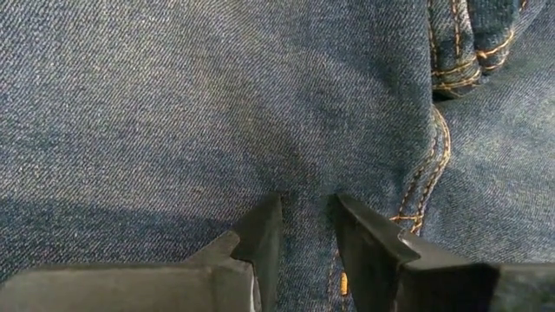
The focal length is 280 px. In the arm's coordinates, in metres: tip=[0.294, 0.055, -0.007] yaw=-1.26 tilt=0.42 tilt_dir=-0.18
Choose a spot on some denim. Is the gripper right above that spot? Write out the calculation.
Denim: pixel (187, 105)
Where the gripper would land: (305, 207)
Gap right in the image ~ -0.042 m
Gap up in the image ~ 0.036 m
Image right, in the arm's axes = (cos(yaw), sin(yaw)) = (cos(-1.26), sin(-1.26)) = (0.306, -0.952)
Image up, in the arm's axes = (-sin(yaw), cos(yaw)) = (0.952, 0.306)
Move = gap right * image right + gap up * image up = -0.042 * (0.306, -0.952) + 0.036 * (0.952, 0.306) = (0.021, 0.051) m
New position = tip + move = (0.294, 0.055) + (0.021, 0.051) = (0.315, 0.106) m
Length of the move = sqrt(0.021**2 + 0.051**2) = 0.055 m
Lined up (within 0.02 m)? 0.055 >= 0.02, so no
